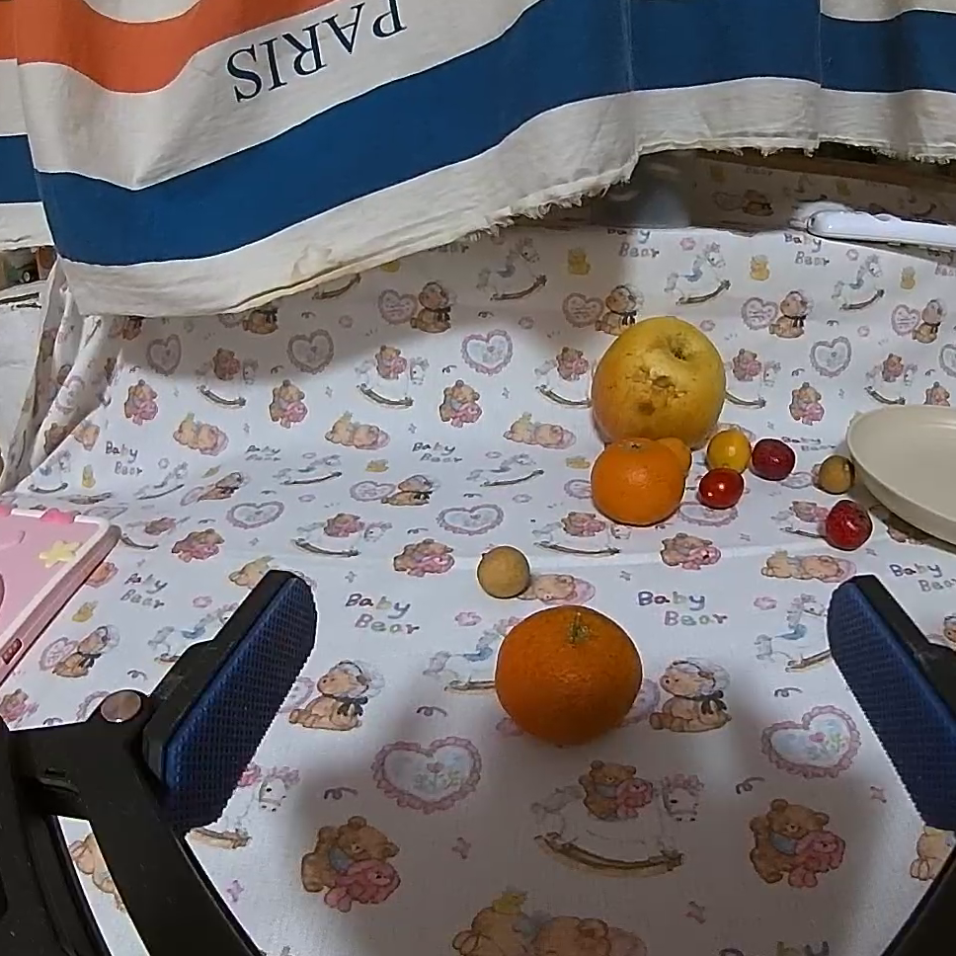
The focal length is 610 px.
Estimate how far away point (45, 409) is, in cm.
38.1
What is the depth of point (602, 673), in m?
0.177
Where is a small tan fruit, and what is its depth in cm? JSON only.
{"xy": [502, 572], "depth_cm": 25.7}
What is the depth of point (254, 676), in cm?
7.9
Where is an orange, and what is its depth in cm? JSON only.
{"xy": [568, 671], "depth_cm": 17.6}
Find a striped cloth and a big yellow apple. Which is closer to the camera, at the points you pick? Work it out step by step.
Striped cloth: pixel (255, 20), depth ≈ 29.2 cm
Big yellow apple: pixel (661, 376), depth ≈ 36.6 cm
Depths: 29.2 < 36.6
Answer: striped cloth
